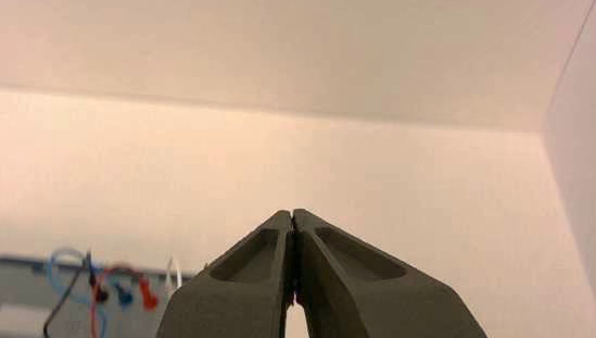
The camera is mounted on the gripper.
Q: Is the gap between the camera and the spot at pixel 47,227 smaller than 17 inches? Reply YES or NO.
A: NO.
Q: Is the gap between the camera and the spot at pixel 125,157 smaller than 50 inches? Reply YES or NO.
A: YES.
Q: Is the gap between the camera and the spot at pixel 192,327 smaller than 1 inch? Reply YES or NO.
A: NO.
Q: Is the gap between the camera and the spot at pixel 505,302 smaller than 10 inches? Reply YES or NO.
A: NO.
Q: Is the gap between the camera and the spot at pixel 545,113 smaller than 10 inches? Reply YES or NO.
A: NO.
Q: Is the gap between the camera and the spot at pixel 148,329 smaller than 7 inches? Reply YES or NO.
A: NO.
